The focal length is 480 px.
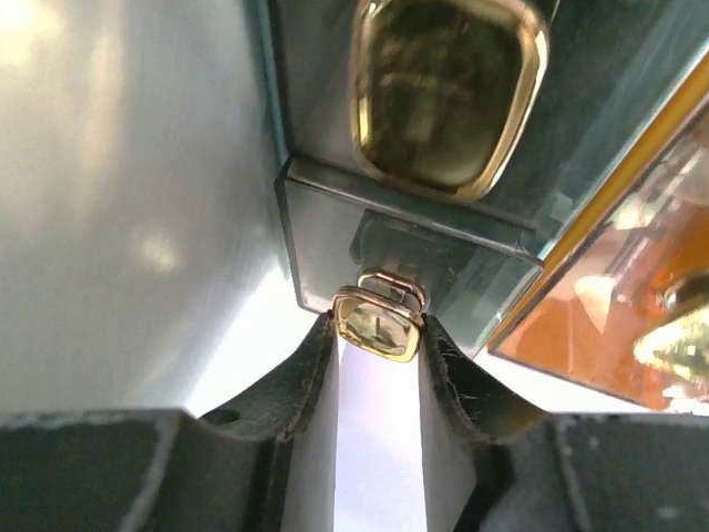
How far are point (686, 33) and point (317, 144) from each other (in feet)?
0.248

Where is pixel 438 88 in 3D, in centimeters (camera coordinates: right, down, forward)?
(1.5, -3.1, 8.2)

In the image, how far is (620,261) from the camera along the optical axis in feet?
0.418

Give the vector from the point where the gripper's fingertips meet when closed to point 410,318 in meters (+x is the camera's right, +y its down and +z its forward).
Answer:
(0.007, -0.004, -0.016)

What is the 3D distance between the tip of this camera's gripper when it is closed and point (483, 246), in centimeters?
4.5

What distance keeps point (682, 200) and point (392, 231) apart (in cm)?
7.0

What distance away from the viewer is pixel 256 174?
0.108 metres

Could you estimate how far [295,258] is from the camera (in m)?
0.147

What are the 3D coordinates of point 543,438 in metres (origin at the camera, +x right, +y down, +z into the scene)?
(0.015, 0.014, 0.037)

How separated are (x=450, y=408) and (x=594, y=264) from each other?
0.079 meters

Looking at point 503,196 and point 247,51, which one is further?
point 503,196

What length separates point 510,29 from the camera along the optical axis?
72 millimetres

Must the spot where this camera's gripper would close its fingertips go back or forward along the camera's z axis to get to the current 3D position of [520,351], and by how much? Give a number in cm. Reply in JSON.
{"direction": "forward", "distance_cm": 1.9}

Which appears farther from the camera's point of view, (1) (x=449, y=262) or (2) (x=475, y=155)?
(1) (x=449, y=262)

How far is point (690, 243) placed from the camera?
11.5 centimetres

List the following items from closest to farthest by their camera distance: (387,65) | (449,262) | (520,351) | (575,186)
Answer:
(387,65) → (575,186) → (449,262) → (520,351)

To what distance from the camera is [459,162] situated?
0.089 meters

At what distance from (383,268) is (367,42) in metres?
0.069

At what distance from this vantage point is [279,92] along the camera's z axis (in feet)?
0.338

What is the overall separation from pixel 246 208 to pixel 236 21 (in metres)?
0.040

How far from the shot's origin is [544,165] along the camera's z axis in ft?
0.332

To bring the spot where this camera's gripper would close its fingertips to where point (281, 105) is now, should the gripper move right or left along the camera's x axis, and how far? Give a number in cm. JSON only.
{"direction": "left", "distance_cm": 2.4}

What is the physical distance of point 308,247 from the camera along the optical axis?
5.50 inches

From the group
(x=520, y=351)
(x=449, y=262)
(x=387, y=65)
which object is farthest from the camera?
(x=520, y=351)

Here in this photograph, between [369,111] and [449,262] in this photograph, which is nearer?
[369,111]

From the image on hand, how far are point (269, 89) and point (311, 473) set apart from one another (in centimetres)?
7.5

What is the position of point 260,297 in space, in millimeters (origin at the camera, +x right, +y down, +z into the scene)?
(-26, 9, 136)
